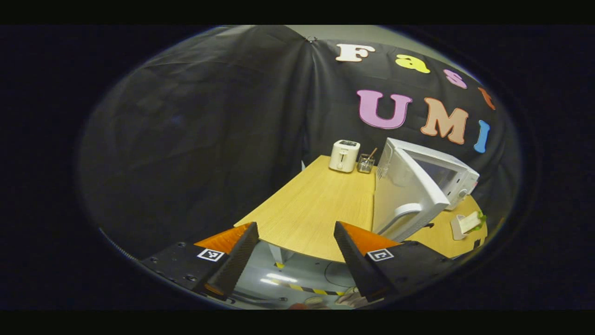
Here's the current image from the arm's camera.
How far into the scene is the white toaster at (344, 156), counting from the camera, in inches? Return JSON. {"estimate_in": 26.0}
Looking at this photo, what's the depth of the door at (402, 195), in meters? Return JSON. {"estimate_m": 0.262}
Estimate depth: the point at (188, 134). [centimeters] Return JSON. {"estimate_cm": 33.4}
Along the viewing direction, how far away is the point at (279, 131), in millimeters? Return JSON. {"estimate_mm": 691}
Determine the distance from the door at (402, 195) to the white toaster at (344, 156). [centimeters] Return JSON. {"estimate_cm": 42.0}
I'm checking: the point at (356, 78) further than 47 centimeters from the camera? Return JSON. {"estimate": true}
